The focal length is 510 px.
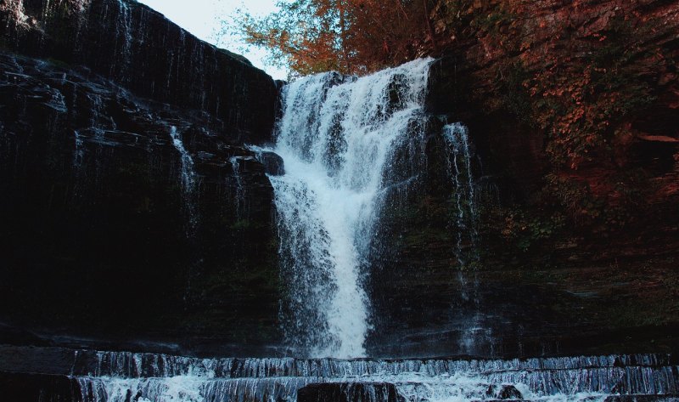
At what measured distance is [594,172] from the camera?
34.9 feet

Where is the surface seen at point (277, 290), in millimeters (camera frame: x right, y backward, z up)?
(-1372, -11344, -1987)

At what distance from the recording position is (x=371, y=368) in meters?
7.17

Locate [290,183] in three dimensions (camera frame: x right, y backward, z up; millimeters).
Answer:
(-1218, -12703, 445)

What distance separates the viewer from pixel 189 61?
1429cm

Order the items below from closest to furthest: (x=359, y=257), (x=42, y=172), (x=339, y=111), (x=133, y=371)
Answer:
(x=133, y=371) → (x=42, y=172) → (x=359, y=257) → (x=339, y=111)

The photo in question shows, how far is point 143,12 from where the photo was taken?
1344 centimetres

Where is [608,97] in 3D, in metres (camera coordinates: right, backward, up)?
(5.33, -10.10, 2.06)

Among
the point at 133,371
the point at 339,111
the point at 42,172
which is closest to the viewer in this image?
the point at 133,371

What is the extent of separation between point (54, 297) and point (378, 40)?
12.6 m

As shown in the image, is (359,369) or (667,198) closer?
(359,369)

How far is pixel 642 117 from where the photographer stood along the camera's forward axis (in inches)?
399

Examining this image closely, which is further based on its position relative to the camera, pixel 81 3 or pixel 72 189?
pixel 81 3

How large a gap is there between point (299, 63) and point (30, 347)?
854 inches

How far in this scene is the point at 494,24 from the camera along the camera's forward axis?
12023 millimetres

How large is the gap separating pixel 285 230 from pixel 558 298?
5.99 meters

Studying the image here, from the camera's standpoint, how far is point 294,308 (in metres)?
11.2

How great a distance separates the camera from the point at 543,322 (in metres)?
10.0

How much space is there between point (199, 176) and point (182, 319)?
3.10 m

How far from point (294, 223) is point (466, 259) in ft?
13.0

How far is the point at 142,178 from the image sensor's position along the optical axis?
34.5ft

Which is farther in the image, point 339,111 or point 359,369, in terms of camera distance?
point 339,111

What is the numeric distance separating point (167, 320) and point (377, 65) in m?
11.4
